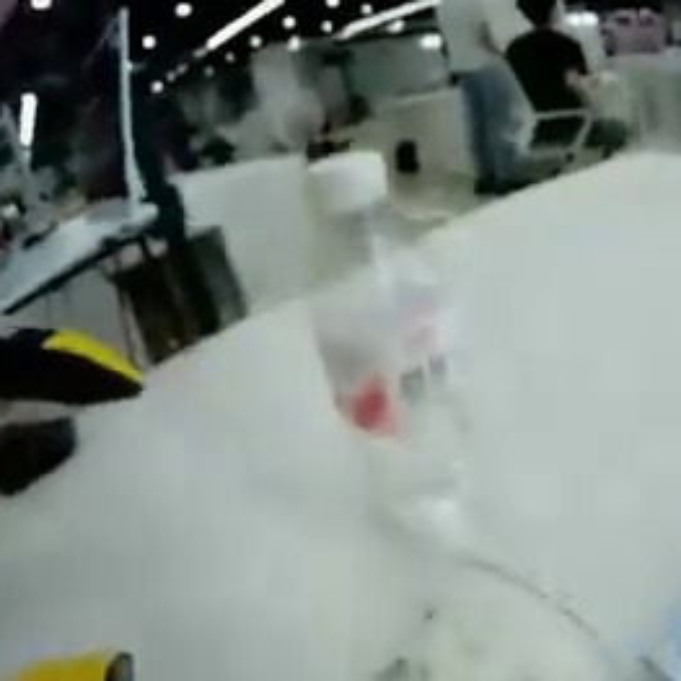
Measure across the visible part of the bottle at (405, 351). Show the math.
Real size ≈ 5.6 cm
Opposite edges: (324, 368), (454, 342)
Size in pixels = √((454 − 324)² + (368 − 342)²) = 133 px
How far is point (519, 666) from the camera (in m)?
0.15
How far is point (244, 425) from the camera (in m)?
0.40
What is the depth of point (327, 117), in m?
4.76
